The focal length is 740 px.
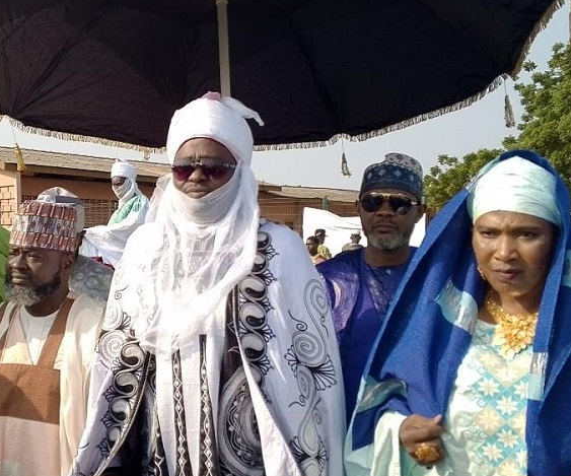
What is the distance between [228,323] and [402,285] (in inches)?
25.0

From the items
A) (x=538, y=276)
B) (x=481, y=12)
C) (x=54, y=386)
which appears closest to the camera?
(x=538, y=276)

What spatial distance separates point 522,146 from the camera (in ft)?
69.0

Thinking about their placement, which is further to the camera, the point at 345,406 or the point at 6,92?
the point at 6,92

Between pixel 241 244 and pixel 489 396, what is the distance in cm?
100

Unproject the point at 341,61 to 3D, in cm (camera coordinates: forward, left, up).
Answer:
(419, -31, 100)

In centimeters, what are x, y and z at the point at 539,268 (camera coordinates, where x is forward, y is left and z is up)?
(246, -84, -10)

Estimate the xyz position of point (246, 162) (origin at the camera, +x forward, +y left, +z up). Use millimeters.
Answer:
(2880, 149, 291)

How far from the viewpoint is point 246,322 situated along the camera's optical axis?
8.57ft

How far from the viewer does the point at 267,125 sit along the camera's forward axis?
4.55 metres

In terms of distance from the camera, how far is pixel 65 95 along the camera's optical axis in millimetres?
4315

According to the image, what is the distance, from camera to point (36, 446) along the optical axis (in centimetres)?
290

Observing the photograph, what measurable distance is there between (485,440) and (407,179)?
1486 mm

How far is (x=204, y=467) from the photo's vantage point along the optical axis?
2.51m

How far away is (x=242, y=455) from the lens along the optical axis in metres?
2.57

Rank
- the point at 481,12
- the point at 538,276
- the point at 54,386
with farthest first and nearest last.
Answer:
the point at 481,12 > the point at 54,386 > the point at 538,276

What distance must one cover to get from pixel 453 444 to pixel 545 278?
0.63 metres

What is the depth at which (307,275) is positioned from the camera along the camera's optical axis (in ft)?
8.97

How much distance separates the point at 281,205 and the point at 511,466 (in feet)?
61.2

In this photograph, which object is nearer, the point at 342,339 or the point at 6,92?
the point at 342,339

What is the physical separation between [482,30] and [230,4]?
4.10 ft

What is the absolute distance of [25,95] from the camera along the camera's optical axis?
14.1ft

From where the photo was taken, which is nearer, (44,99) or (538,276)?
(538,276)
